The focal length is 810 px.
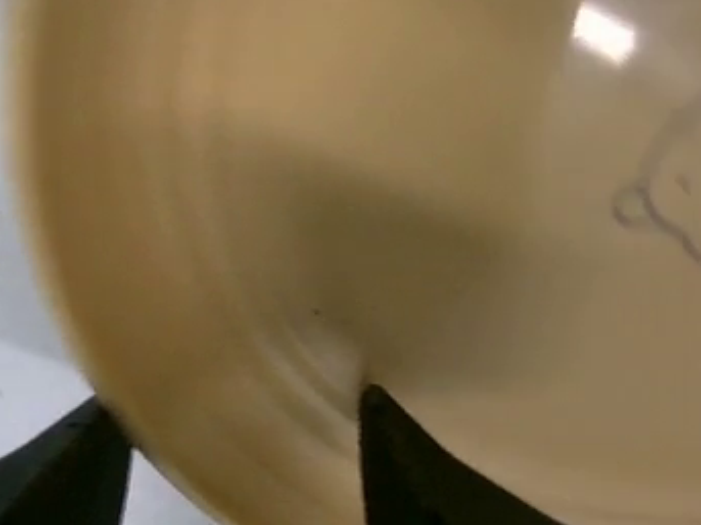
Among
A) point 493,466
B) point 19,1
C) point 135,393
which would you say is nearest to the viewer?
point 19,1

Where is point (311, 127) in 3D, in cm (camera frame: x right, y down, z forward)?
(-0.6, -1.9, 11.7)

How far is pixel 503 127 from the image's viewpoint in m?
0.120

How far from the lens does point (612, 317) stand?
0.446ft

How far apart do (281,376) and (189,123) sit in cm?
4.7

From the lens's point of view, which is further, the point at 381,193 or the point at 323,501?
the point at 323,501

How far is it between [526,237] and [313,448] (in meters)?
0.053

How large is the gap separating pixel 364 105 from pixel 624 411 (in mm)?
73

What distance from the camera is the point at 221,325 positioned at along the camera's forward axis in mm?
131

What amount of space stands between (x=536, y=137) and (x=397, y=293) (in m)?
0.032

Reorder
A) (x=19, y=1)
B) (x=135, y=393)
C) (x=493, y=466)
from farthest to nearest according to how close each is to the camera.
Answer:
(x=493, y=466) > (x=135, y=393) > (x=19, y=1)

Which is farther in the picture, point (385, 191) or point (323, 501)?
point (323, 501)

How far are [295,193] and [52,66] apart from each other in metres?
0.039

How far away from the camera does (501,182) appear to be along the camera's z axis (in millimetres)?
124

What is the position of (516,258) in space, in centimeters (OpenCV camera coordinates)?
(2.6, -0.1, 13.0)

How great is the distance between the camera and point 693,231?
129mm

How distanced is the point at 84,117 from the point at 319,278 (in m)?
0.044

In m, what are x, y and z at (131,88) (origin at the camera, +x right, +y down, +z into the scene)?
(-0.031, -0.024, 0.111)

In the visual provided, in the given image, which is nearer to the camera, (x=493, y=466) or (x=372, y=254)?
(x=372, y=254)

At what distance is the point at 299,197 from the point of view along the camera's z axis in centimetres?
12.2

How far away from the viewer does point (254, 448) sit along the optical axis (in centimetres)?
14.0

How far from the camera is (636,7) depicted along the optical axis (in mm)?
113

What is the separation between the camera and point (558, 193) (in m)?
0.125
